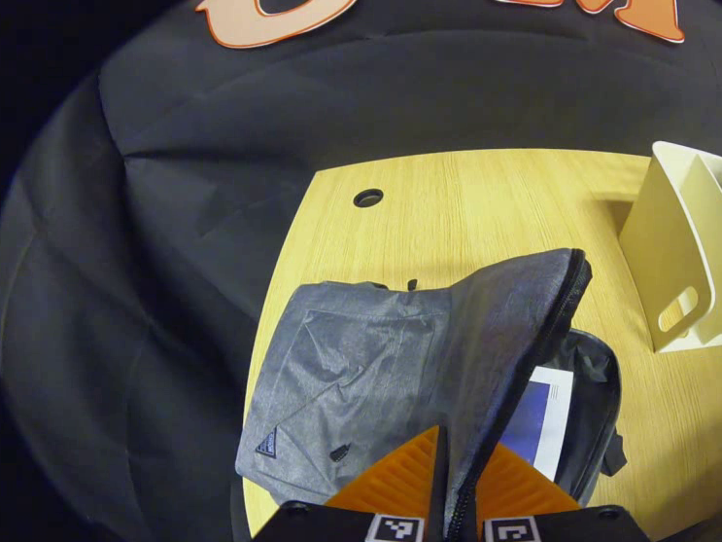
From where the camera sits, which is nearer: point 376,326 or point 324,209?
point 376,326

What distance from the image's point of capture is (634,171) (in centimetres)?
44.3

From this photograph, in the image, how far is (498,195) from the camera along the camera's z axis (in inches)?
19.56

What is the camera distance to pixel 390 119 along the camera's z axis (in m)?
0.55

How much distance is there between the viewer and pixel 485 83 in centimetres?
43.6

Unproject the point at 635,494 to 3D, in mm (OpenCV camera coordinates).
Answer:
(277, 278, 147)

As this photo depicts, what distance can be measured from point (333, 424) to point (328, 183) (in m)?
0.56

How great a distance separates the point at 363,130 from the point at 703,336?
2.349ft

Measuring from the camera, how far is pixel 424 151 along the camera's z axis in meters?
0.61

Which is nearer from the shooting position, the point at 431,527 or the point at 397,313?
the point at 431,527

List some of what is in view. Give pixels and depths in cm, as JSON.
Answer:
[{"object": "desk", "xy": [432, 203], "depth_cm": 52.9}, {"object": "white bookshelf", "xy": [685, 244], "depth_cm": 18.5}, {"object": "grey schoolbag", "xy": [356, 379], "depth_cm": 33.0}]

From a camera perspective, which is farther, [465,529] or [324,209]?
[324,209]

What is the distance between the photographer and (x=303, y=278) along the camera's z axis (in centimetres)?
50.8

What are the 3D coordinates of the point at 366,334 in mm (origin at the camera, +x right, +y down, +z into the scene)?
(5, 85, 366)

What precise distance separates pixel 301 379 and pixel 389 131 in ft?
1.75

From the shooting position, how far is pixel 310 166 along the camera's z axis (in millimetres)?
685

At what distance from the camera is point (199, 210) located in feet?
2.52

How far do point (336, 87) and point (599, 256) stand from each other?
0.56m
